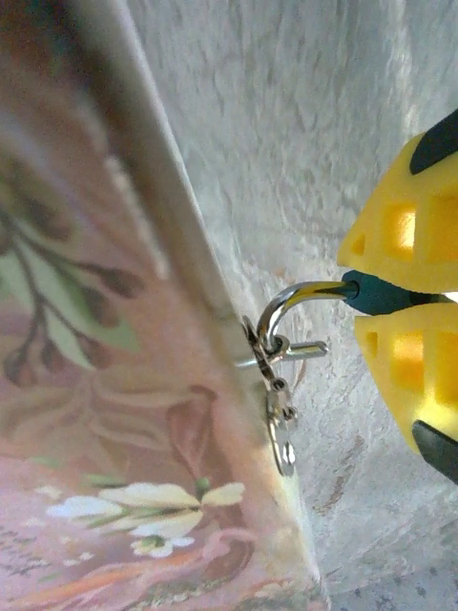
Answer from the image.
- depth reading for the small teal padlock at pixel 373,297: 7.8 centimeters
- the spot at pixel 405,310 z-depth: 6.6 centimeters
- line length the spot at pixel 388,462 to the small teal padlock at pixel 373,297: 23.9 centimeters
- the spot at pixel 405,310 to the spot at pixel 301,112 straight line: 7.1 centimeters
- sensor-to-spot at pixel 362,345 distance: 8.3 centimeters
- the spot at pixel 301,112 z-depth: 10.7 centimeters
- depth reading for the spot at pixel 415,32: 9.8 centimeters
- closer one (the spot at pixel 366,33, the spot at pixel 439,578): The spot at pixel 366,33
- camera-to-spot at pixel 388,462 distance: 26.8 centimeters
